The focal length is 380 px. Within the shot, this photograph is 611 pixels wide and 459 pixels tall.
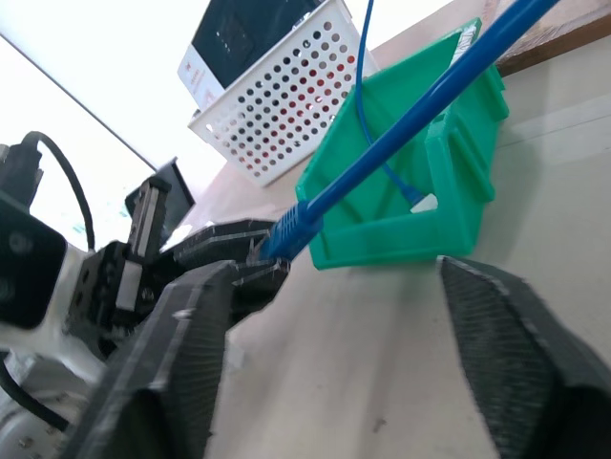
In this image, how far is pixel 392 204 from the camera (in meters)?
0.297

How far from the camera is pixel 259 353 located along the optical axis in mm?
301

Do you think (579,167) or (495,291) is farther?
(579,167)

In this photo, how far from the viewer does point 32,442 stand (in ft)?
0.678

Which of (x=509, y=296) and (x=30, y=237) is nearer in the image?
(x=509, y=296)

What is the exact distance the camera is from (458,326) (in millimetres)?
95

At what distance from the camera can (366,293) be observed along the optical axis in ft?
0.868

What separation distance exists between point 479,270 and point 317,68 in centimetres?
41.0

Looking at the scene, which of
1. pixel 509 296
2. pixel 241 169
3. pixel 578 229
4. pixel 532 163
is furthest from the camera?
pixel 241 169

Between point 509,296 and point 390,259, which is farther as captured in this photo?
point 390,259

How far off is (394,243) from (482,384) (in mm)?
151

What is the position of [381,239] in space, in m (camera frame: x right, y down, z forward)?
(0.050, 0.006, 0.232)

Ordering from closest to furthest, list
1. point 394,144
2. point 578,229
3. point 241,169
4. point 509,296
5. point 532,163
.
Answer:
point 509,296
point 394,144
point 578,229
point 532,163
point 241,169

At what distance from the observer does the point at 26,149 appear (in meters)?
0.162

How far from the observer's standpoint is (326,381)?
0.779 feet

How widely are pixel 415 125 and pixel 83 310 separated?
0.147 m

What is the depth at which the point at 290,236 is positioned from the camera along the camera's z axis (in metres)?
0.132

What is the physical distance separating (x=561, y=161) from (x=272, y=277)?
20.1 cm

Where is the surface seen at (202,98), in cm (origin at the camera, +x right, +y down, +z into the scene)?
(-13.9, -18.7, 53.2)

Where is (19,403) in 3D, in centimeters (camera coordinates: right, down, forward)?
(-14.8, 9.1, 19.5)

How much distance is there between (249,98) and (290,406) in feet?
1.198

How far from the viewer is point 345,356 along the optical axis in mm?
240

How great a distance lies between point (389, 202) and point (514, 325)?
23.3 cm
